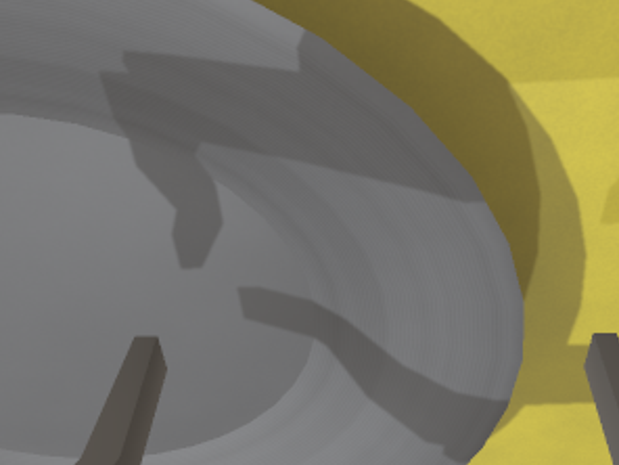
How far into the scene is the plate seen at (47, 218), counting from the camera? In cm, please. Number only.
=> 13.8
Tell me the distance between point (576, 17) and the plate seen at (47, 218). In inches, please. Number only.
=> 4.1
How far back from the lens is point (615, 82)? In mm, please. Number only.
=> 116
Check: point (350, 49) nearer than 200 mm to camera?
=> Yes
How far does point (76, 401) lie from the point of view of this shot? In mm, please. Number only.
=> 181
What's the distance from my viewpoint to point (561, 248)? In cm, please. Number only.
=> 14.7
